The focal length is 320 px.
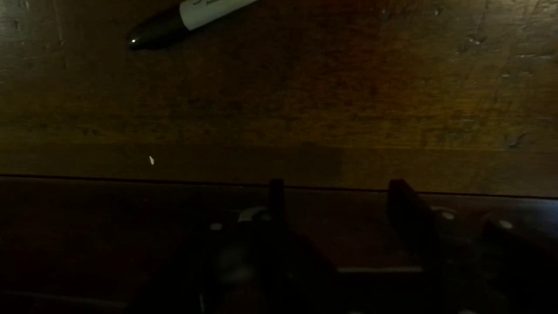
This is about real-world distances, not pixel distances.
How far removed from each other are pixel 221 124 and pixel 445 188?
188 millimetres

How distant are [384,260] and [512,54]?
20.7cm

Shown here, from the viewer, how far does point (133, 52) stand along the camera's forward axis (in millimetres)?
245

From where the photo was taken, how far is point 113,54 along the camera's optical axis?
249 millimetres

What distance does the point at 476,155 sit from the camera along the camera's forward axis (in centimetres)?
23.7

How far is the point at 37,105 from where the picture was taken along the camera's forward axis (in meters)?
0.291

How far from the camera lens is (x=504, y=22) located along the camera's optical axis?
18.9 centimetres

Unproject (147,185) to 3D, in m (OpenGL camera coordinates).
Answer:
(-0.132, -0.026, -0.317)

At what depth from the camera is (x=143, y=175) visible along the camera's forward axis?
1.029ft

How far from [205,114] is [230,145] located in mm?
33

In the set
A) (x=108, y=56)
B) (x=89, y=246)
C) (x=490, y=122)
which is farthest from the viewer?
(x=89, y=246)

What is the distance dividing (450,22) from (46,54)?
301 mm

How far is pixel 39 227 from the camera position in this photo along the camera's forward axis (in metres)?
0.398

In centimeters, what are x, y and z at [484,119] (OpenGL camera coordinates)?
(14.0, 2.8, -22.1)

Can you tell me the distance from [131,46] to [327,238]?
23.7 centimetres

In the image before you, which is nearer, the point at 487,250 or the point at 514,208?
the point at 487,250

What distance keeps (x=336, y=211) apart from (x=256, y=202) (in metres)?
0.075

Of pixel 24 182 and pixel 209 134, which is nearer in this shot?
pixel 209 134

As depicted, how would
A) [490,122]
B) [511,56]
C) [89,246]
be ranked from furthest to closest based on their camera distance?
[89,246]
[490,122]
[511,56]

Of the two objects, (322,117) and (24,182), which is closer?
(322,117)

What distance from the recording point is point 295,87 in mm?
235

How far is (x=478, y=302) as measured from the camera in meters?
0.073

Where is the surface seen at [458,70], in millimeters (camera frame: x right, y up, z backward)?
(115, 58, -208)
